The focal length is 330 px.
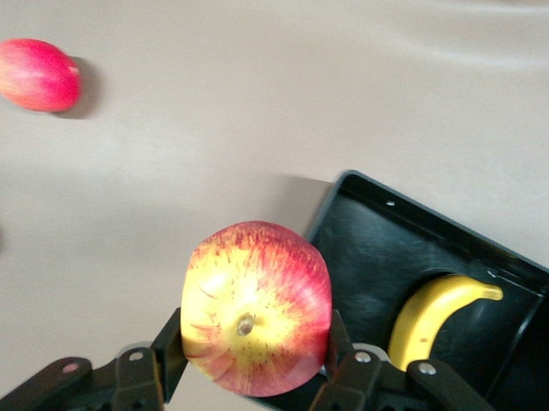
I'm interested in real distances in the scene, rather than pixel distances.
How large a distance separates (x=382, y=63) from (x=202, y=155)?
0.242 meters

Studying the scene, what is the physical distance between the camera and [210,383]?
42.2 centimetres

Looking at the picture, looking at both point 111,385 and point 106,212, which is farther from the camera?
point 106,212

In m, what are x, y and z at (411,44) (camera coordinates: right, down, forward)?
(0.159, -0.195, 0.391)

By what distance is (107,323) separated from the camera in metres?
0.418

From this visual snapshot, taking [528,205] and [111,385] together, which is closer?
[111,385]

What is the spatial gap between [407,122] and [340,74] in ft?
0.321

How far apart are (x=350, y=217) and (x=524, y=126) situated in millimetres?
236

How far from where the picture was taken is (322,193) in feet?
1.326

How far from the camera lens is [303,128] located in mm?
399

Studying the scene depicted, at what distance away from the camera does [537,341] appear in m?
0.391

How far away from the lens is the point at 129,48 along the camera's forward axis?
0.395 meters

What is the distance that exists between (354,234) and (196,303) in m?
0.306

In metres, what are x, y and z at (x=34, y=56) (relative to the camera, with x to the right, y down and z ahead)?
(-0.246, -0.155, 0.335)

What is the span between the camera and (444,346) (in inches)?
16.31

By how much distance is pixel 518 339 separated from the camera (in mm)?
410

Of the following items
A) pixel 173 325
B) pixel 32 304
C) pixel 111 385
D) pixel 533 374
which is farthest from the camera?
pixel 32 304
